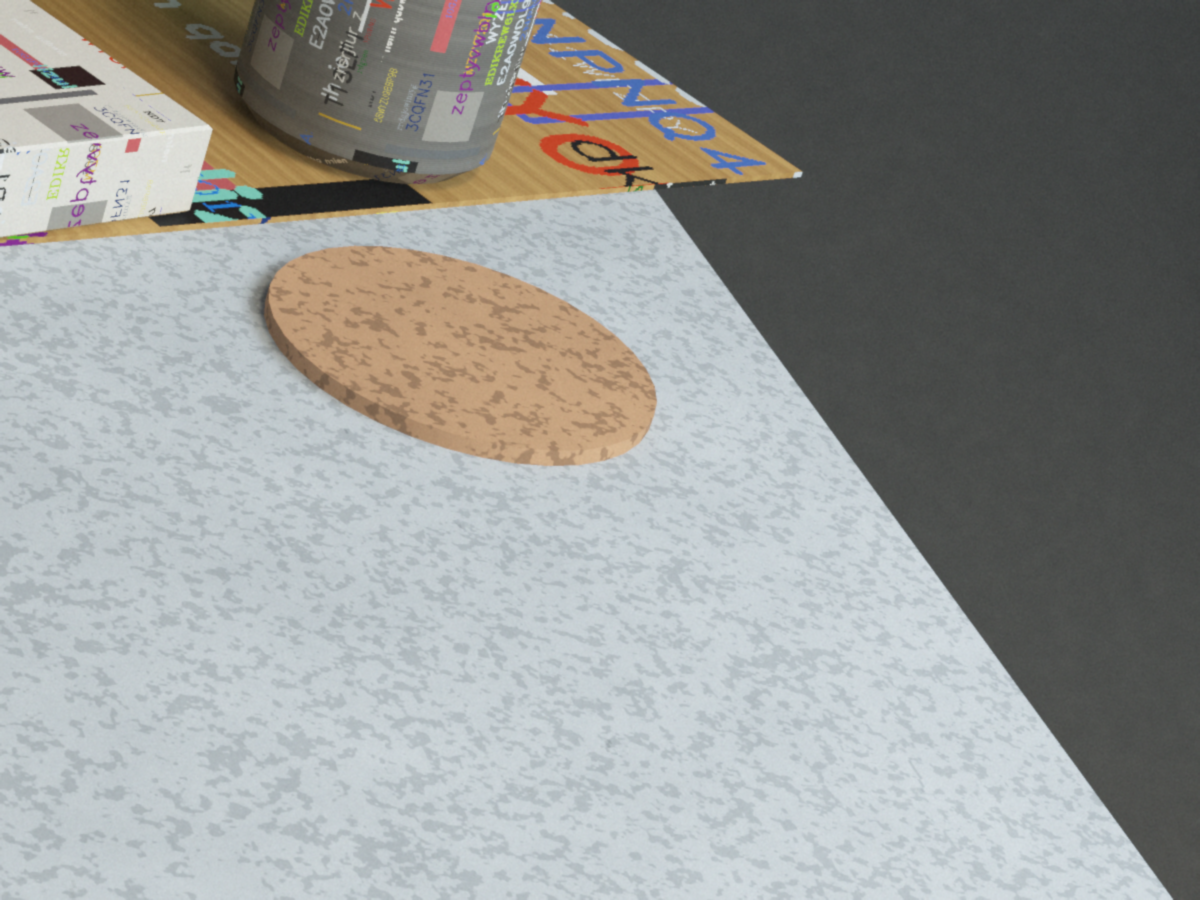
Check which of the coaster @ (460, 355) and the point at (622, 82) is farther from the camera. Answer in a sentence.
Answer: The more distant is the point at (622, 82).
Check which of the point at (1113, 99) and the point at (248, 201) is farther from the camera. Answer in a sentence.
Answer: The more distant is the point at (1113, 99).
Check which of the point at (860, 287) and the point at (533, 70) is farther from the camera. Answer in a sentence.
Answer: The more distant is the point at (860, 287).
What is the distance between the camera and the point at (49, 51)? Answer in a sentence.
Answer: The point at (49, 51) sits about 30.4 in away.
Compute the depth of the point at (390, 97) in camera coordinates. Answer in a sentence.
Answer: That's 31.9 in.
